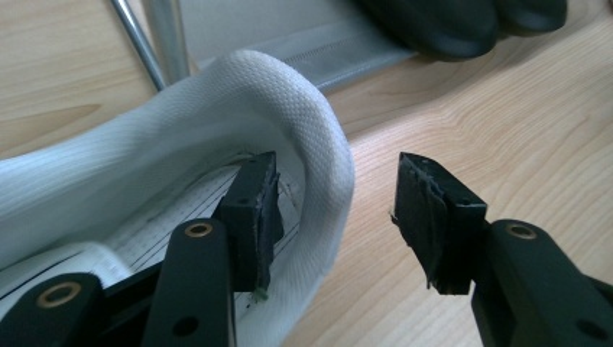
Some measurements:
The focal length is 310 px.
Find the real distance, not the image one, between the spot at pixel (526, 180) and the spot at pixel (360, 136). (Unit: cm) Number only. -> 13.3
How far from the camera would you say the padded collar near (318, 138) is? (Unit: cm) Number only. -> 9.8
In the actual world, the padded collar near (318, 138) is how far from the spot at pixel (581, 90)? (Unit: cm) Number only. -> 31.5
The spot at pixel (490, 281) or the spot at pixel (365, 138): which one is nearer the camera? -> spot at pixel (490, 281)
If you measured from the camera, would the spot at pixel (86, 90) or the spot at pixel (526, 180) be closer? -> spot at pixel (86, 90)
